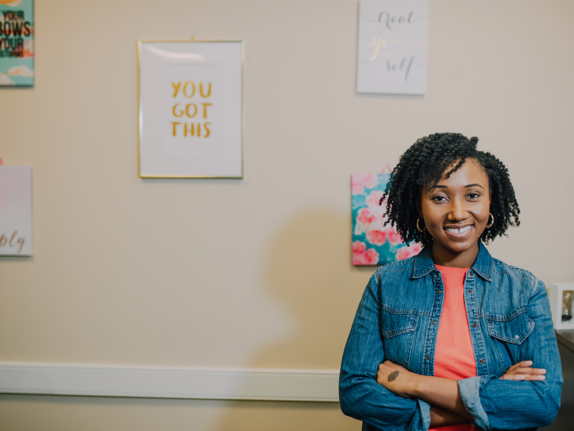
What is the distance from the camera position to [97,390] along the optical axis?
4.80 ft

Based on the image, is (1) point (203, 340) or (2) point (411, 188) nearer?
(2) point (411, 188)

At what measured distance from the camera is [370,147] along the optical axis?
1444 millimetres

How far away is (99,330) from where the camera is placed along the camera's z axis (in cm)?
147

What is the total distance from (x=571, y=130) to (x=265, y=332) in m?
1.41

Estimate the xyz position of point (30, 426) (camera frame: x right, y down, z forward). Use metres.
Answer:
(-1.05, 0.86, 1.50)

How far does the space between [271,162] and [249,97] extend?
0.26 meters

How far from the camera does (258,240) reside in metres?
1.46

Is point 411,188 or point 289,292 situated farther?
point 289,292

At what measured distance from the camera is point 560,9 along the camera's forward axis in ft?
4.73

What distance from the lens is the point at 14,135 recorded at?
144cm

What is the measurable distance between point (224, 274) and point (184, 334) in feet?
0.95

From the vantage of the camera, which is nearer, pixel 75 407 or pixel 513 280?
pixel 513 280

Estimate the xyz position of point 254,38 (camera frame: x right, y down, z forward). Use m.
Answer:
(-0.13, -0.68, 1.42)

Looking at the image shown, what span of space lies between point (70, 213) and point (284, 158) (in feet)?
2.88

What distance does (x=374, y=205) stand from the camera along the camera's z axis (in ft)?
4.71

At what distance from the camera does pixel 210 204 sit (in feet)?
4.77

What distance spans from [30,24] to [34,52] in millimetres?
105

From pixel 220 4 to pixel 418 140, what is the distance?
3.18 feet

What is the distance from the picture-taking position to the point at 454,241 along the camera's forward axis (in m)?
0.88

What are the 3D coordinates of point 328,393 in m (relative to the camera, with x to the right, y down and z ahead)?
(0.16, 0.69, 1.46)
